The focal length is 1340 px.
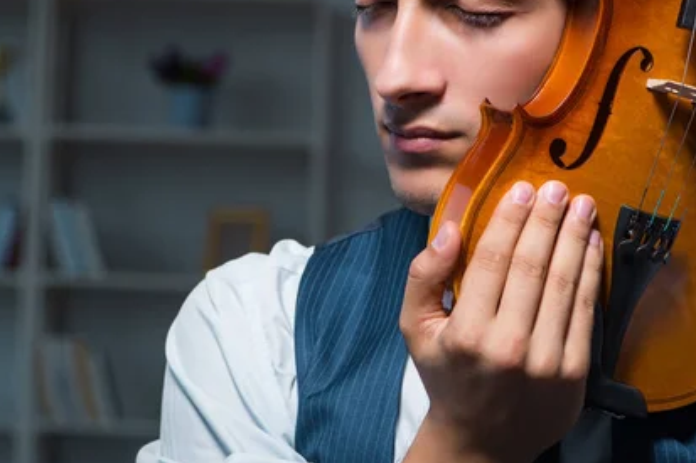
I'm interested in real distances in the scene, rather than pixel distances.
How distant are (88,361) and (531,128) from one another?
401 centimetres

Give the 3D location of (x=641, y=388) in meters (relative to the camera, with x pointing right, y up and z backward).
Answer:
(0.22, -0.12, -1.01)

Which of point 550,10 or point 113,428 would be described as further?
point 113,428

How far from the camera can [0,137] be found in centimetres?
480

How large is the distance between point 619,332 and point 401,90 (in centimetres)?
27

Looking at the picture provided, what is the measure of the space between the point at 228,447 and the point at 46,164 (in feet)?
12.3

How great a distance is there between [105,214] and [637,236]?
431 cm

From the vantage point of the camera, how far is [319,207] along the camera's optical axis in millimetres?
4836

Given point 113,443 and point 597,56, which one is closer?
point 597,56

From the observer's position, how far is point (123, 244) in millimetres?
5145

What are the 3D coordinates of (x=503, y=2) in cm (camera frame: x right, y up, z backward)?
(13, 19, -111)

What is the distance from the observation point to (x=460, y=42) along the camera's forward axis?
1.11 m

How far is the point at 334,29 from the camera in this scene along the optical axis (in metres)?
5.15

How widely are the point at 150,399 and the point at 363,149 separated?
1.27 meters

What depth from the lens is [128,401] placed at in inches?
204

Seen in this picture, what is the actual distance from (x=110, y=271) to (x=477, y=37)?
13.6 feet

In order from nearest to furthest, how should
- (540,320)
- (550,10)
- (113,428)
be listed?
(540,320) → (550,10) → (113,428)

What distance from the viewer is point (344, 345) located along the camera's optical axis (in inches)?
48.0

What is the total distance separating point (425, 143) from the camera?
3.66 feet

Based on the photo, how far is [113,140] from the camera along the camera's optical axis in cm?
483

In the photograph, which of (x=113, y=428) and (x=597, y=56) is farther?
(x=113, y=428)

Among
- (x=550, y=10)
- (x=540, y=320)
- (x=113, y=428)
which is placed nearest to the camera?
(x=540, y=320)

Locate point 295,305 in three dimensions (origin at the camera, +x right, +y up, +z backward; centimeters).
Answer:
(-5, -7, -128)
